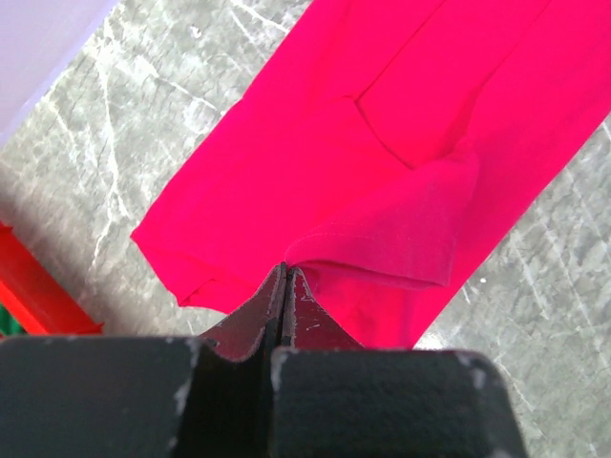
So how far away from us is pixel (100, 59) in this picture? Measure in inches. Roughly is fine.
15 in.
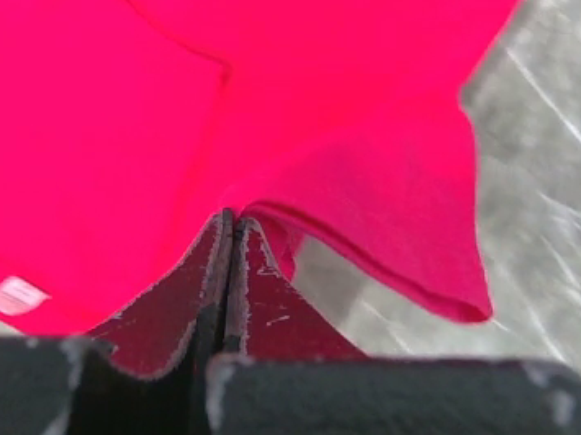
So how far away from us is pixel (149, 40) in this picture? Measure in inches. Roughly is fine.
15 in.
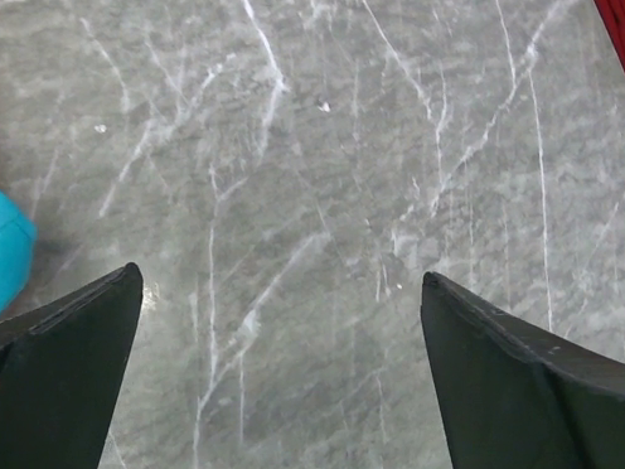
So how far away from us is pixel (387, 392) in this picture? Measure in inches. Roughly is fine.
15 in.
